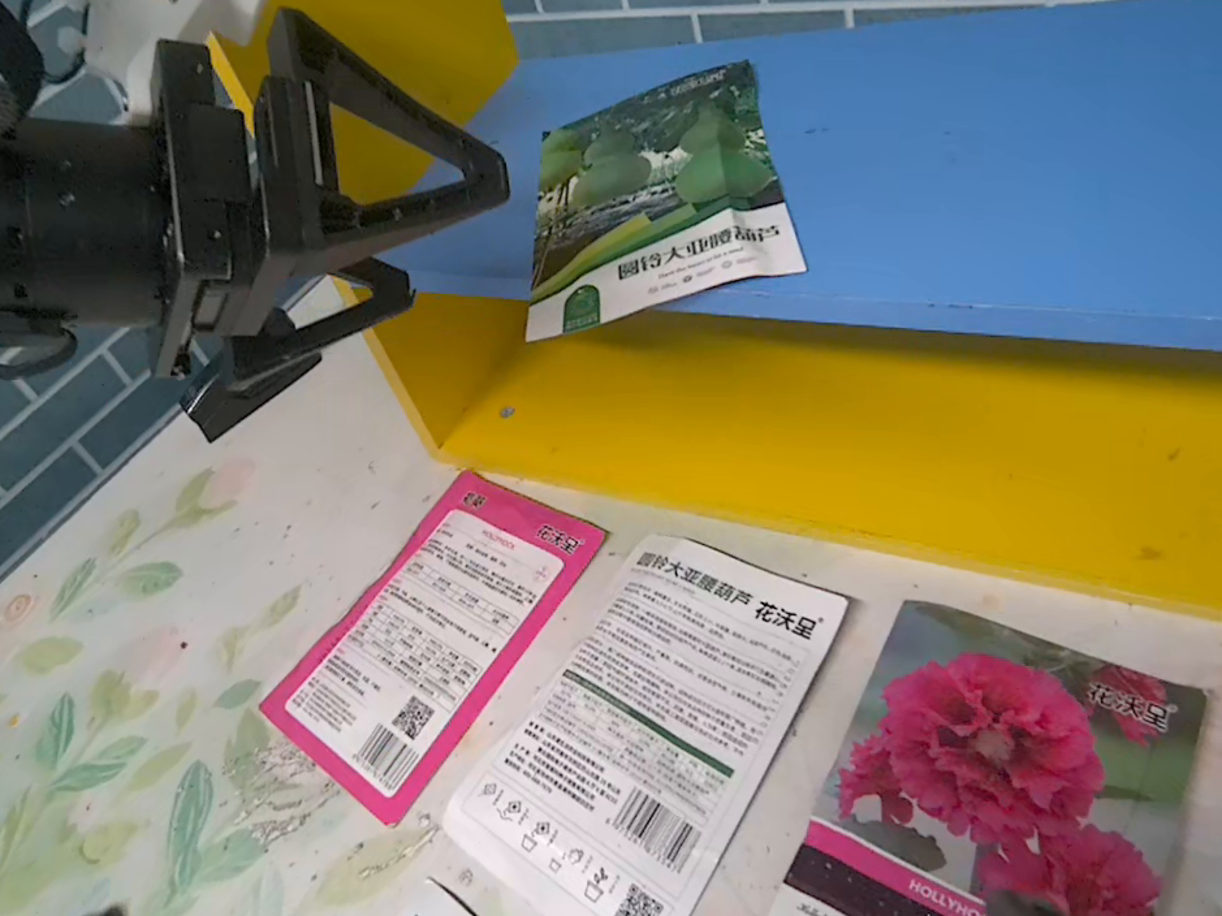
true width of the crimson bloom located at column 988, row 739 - 2.9 inches.
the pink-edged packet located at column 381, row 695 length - 6.8 inches.
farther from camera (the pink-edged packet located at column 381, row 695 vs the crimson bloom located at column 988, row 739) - The pink-edged packet.
